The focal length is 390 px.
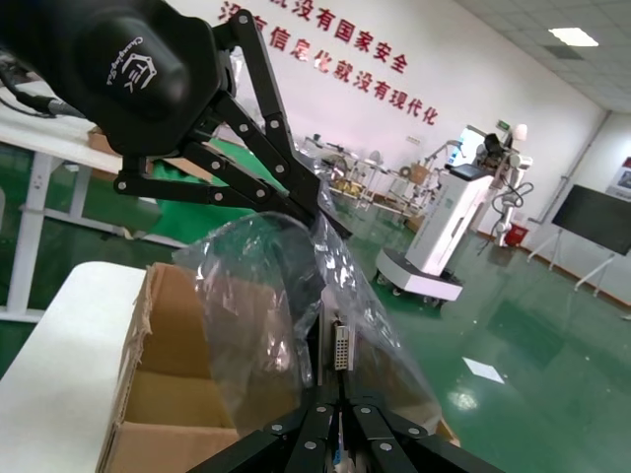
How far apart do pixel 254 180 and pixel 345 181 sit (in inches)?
206.64

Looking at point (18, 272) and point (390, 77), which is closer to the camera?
point (18, 272)

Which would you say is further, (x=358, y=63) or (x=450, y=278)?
(x=358, y=63)

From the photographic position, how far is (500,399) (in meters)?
2.33

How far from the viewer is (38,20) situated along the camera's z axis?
6.65 inches

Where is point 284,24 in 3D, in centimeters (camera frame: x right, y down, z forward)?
(-43.2, -280.5, 500.5)

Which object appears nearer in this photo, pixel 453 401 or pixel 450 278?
pixel 453 401

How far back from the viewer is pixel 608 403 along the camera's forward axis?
287.2 centimetres

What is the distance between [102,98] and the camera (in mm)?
186

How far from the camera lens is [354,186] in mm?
5409

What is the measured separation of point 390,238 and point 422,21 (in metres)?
3.20

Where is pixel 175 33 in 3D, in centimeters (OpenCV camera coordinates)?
(-6.9, -9.9, 18.4)

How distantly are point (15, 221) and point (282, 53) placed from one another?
4061 mm

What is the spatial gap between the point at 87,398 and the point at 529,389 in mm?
2882

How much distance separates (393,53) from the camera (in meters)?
5.48

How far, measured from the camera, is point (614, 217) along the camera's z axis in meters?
5.91

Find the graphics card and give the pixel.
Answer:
(340, 347)

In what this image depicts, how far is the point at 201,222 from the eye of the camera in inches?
51.03
